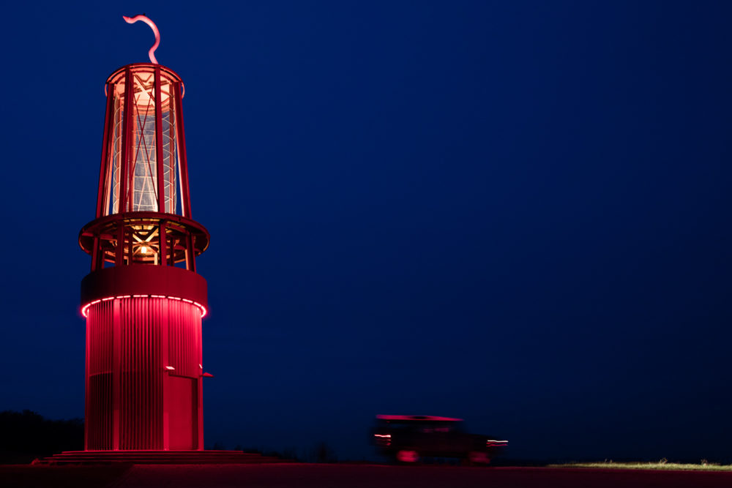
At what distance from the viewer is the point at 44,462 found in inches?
939

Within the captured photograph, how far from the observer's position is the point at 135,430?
26.7 m

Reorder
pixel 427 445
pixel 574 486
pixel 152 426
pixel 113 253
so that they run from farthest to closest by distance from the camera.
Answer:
pixel 113 253
pixel 152 426
pixel 427 445
pixel 574 486

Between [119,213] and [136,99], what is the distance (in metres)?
6.47

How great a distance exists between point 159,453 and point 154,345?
5.34 meters

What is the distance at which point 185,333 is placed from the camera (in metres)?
28.8

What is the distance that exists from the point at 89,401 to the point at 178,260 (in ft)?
27.4

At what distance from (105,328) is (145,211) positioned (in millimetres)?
5137

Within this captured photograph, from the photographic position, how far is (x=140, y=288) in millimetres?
27724

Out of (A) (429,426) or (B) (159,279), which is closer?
(A) (429,426)

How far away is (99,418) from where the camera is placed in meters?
27.1

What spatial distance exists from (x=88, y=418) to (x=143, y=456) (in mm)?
5843

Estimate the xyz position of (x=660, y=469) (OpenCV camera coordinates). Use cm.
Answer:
(748, 573, 1816)

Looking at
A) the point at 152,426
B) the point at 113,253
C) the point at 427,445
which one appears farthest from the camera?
the point at 113,253

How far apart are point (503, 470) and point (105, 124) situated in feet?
81.8

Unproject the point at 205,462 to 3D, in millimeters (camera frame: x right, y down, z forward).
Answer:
(-5061, 6896, 22584)

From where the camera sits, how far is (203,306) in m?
30.3

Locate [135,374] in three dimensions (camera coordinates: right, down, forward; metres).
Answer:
(-8.72, 4.94, 27.16)

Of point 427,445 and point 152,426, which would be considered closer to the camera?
point 427,445

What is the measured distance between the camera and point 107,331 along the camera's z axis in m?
27.9

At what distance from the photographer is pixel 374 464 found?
19.9 m

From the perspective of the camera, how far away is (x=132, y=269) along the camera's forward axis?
2788 centimetres

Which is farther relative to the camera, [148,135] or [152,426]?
[148,135]
